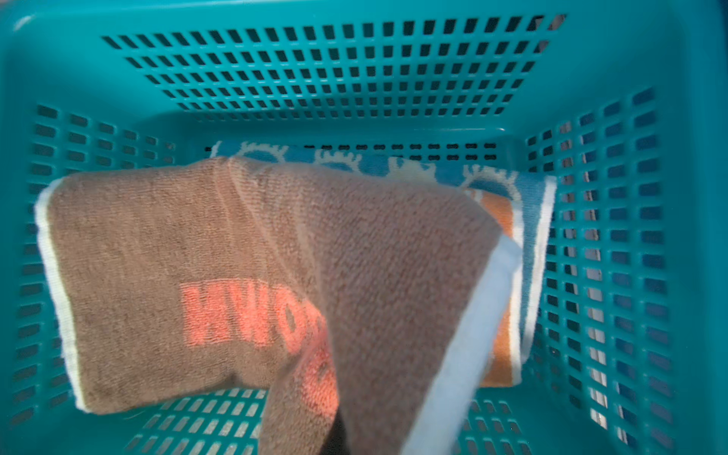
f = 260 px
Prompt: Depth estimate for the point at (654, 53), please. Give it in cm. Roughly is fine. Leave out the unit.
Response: 12

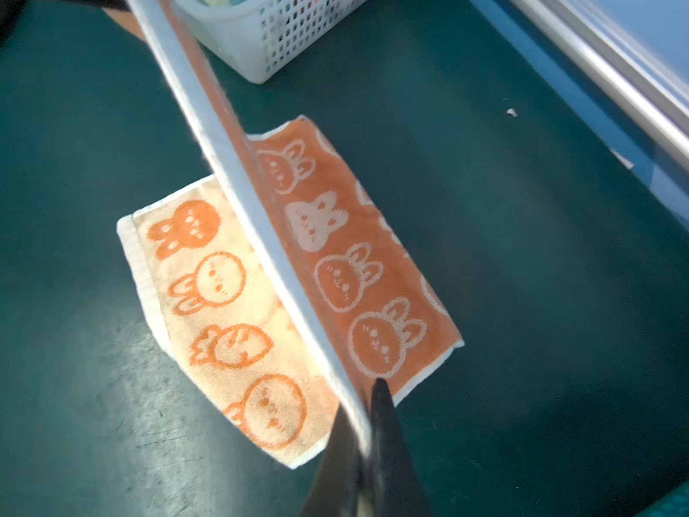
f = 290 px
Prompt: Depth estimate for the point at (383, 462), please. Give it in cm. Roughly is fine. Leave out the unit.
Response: 7

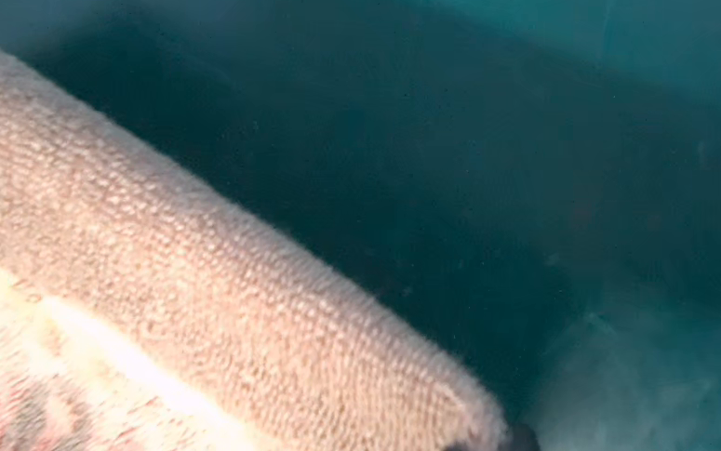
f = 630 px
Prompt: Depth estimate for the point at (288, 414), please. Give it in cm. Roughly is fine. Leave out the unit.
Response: 11

